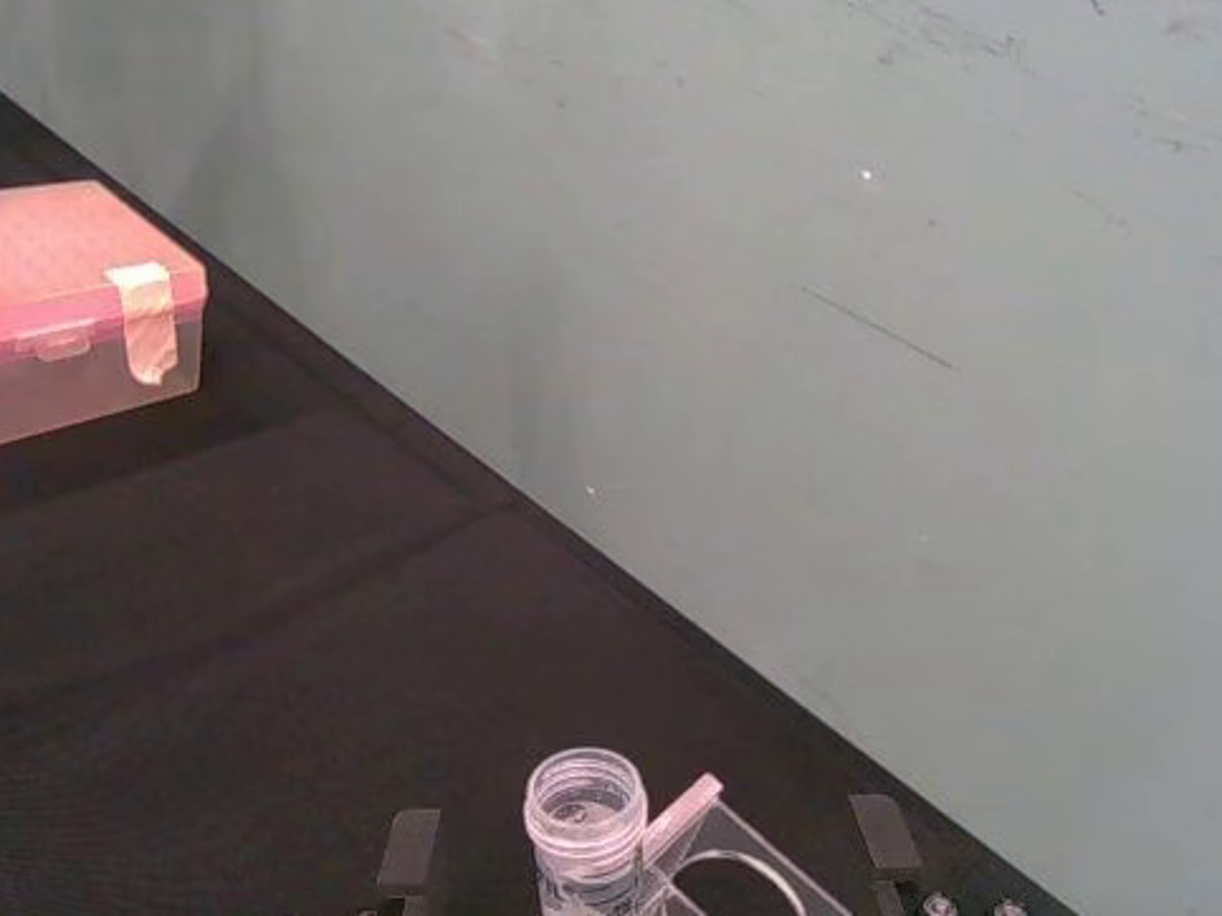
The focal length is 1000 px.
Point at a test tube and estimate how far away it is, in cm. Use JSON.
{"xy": [585, 790], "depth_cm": 15.2}
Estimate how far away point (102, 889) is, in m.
0.244
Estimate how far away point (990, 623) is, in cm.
68.7
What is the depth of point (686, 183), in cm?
70.9
